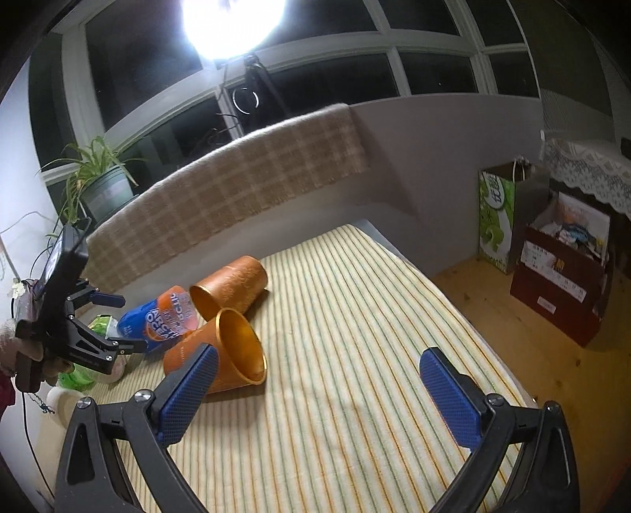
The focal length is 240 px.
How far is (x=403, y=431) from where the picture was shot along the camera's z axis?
13.4 cm

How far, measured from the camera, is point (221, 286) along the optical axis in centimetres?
25.4

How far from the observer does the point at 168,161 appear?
929 mm

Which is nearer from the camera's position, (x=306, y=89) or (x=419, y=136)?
(x=419, y=136)

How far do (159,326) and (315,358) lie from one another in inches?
8.21

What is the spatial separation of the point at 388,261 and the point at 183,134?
3.727 ft

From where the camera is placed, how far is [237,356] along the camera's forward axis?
0.720 ft

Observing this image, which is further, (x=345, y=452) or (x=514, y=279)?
(x=514, y=279)

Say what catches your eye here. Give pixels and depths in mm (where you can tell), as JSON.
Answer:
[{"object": "plaid-covered ledge", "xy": [237, 190], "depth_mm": 367}, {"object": "green bag", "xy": [497, 213], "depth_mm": 443}, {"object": "striped table", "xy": [355, 316], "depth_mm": 238}, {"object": "white bottle", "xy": [59, 395]}]

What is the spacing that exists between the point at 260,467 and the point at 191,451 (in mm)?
75

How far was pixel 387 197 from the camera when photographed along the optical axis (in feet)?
1.445

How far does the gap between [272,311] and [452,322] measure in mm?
197

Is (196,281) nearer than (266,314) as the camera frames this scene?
No

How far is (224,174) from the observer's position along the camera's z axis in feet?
1.140

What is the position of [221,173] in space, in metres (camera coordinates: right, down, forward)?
(-0.154, -0.162, 0.345)

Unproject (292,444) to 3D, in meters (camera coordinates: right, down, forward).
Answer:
(-0.019, 0.128, 0.149)

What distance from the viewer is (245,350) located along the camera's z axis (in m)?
0.225

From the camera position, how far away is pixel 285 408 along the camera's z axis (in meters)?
0.178
